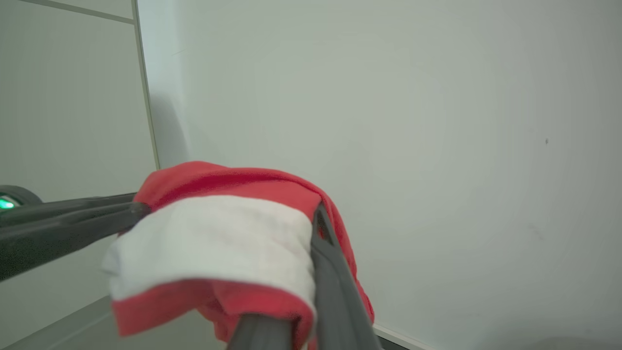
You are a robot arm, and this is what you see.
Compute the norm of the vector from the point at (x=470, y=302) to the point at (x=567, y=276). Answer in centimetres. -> That's roughly 19 centimetres.
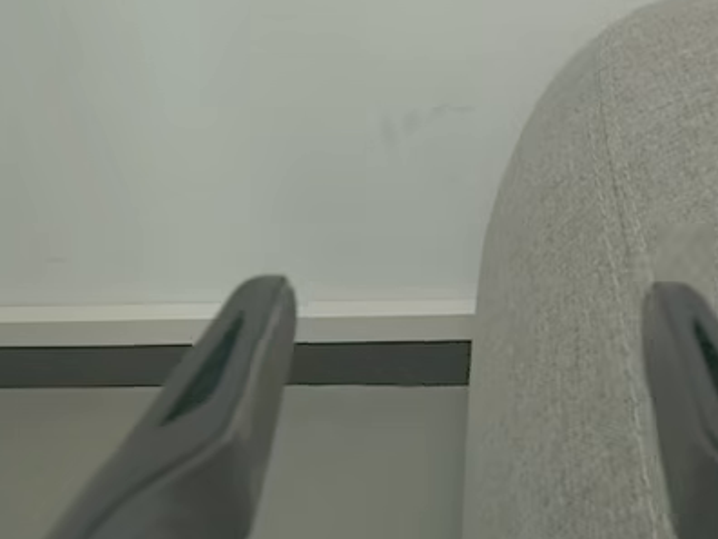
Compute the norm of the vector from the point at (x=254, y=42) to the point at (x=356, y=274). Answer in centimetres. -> That's roughly 16 centimetres.
